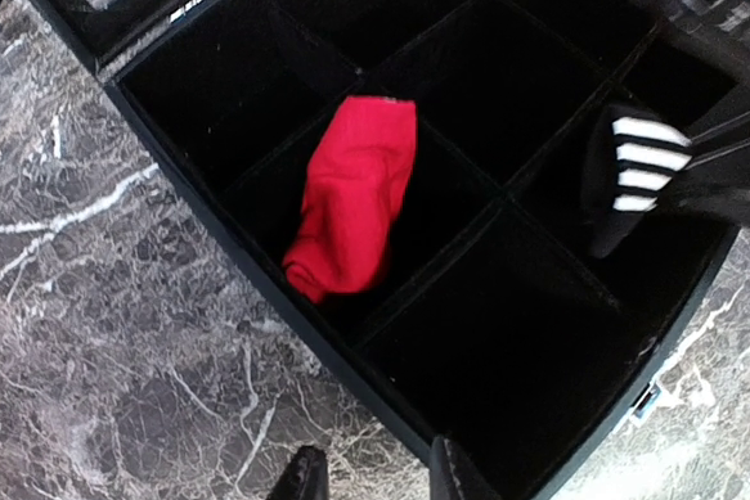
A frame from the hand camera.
(1) Would moving the gripper 8 inches in its pointing direction leave it still before the black divided box at (x=506, y=342)? Return a boolean.
Solution: False
(2) The black divided box at (x=506, y=342) — left of the gripper or not? Return a boolean.
Solution: False
(3) Robot, is the red sock at (x=360, y=165) under 9.9 inches from your finger tips? Return a boolean.
Solution: True
